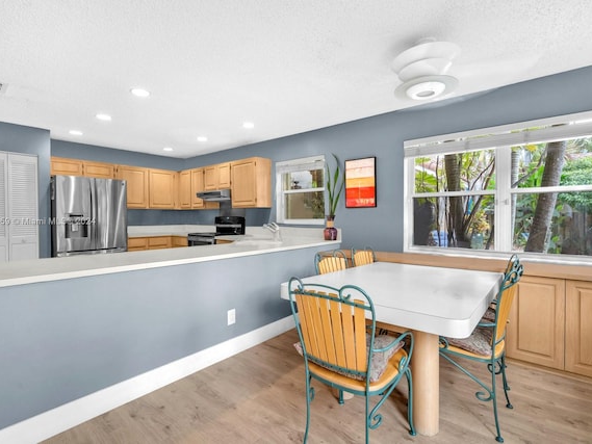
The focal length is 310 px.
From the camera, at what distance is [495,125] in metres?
2.89

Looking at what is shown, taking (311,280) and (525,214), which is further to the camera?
(525,214)

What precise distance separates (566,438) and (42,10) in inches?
145

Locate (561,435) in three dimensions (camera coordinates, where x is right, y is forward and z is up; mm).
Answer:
(1439, 1685, -1156)

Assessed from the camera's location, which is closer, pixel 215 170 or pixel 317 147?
pixel 317 147

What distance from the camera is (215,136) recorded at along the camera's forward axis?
4.56 m

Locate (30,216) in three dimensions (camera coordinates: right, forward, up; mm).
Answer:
(-3426, 3993, 69)

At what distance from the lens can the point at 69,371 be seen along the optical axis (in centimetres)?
175

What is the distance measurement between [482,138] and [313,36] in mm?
1988

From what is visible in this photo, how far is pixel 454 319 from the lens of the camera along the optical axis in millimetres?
1282

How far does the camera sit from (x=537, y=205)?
2.82 meters

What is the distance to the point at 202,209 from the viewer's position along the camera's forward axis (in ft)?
20.0

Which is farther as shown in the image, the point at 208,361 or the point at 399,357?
the point at 208,361

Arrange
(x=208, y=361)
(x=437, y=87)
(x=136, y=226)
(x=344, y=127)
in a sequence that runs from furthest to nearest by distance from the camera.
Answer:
(x=136, y=226) → (x=344, y=127) → (x=208, y=361) → (x=437, y=87)

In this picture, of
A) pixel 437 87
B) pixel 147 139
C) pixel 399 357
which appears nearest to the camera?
pixel 399 357

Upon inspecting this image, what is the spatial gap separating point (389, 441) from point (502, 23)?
248 cm

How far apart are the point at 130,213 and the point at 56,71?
3617 millimetres

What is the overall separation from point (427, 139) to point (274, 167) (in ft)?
7.51

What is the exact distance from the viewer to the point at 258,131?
4.27m

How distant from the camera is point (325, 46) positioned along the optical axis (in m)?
2.12

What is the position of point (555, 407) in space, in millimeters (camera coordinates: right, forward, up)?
(1616, 1939, -1155)

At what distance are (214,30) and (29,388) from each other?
2.27 meters

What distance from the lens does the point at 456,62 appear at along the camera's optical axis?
2.35 metres
